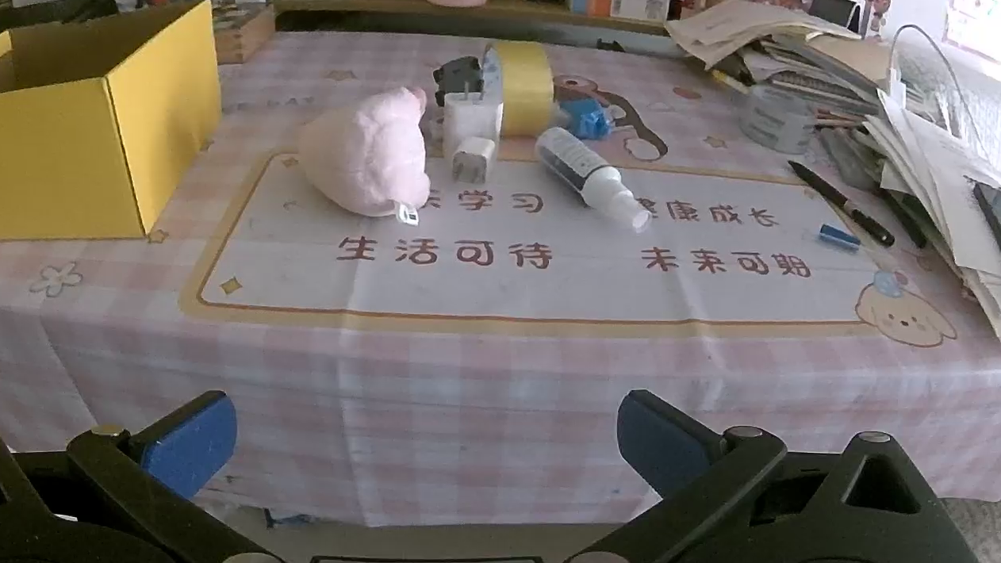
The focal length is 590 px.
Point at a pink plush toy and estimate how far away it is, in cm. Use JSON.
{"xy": [368, 159], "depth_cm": 35.3}
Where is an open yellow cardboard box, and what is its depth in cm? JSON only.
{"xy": [42, 139], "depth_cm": 31.7}
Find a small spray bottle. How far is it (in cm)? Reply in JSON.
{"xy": [588, 174], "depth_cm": 39.8}
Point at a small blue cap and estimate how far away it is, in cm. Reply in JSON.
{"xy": [839, 237], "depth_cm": 38.1}
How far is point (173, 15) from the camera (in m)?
0.47
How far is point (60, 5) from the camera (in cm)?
78.0
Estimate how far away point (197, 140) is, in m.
0.47
